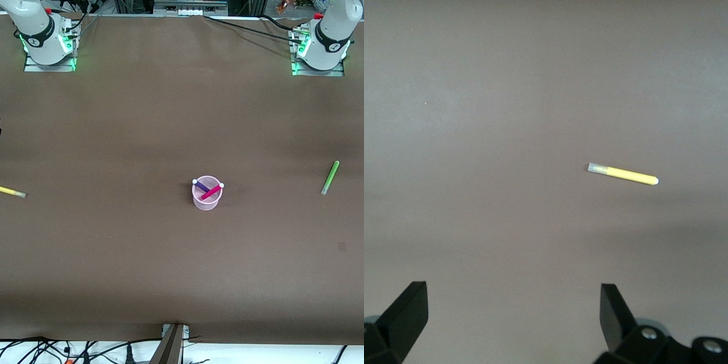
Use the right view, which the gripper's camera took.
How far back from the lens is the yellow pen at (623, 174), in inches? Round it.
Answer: 22 in.
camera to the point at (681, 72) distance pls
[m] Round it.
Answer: 0.53 m.
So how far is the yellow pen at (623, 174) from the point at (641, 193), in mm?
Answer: 54 mm.
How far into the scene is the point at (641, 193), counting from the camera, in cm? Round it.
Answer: 57 cm.
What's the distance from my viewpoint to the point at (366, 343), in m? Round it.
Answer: 0.10 m.
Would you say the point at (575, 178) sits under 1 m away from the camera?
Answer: Yes.
